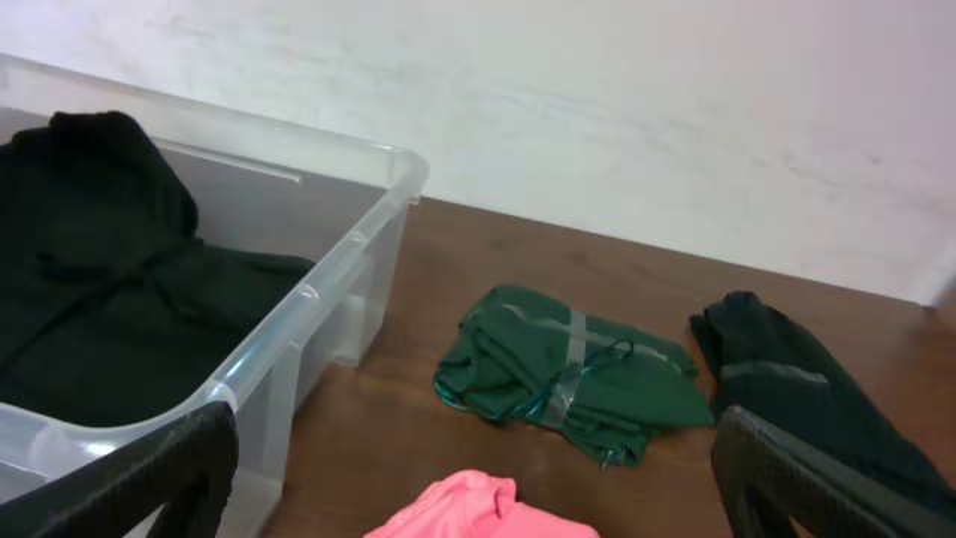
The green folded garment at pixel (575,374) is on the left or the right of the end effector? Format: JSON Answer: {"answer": "right"}
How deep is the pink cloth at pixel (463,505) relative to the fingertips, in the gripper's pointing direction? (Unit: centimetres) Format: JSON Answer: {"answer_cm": 9.2}
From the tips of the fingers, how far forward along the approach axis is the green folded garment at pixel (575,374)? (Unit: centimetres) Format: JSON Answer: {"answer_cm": 18.5}
